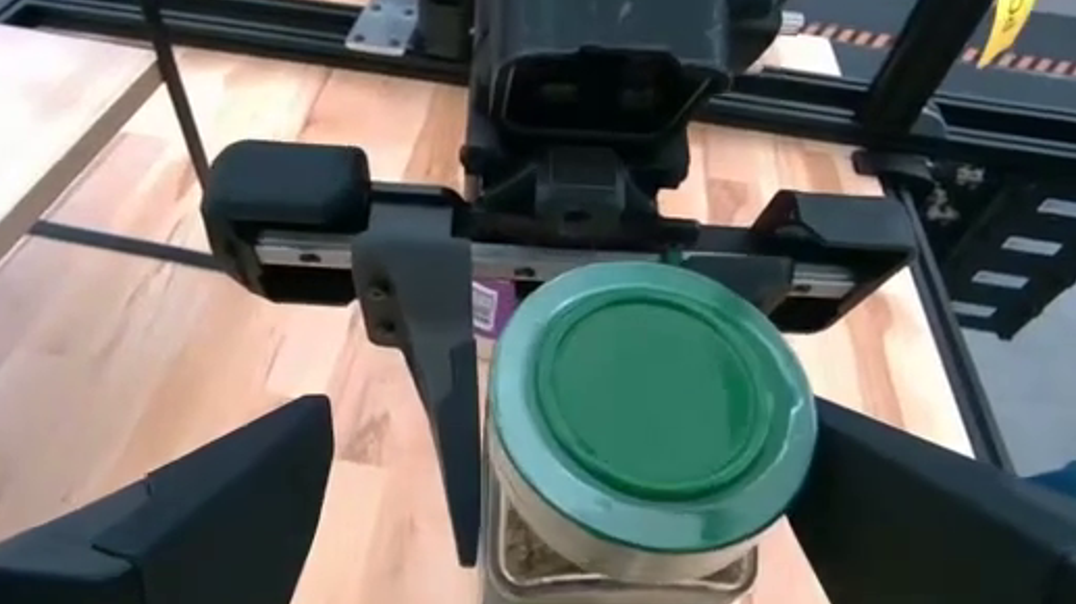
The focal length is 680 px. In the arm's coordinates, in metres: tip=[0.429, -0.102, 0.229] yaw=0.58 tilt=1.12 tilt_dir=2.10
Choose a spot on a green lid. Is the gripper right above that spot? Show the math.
Green lid: pixel (658, 386)
Going straight down, the gripper lands at: (548, 426)
Gap right in the picture: about 0.011 m
Gap up in the picture: about -0.006 m, after correcting for the viewing angle (in raw pixels, the point is above the landing spot)
Picture right, in the arm's axes = (cos(yaw), sin(yaw)) = (cos(0.58), sin(0.58)) = (0.836, 0.548)
Picture up, in the arm's axes = (-sin(yaw), cos(yaw)) = (-0.548, 0.836)
Move = gap right * picture right + gap up * picture up = 0.011 * (0.836, 0.548) + (-0.006) * (-0.548, 0.836) = (0.012, 0.001) m
Target = tip + move = (0.429, -0.102) + (0.012, 0.001) = (0.441, -0.101) m
Distance to move = sqrt(0.012^2 + 0.001^2) = 0.012 m
Lined up (within 0.02 m)? 0.012 < 0.02, so yes
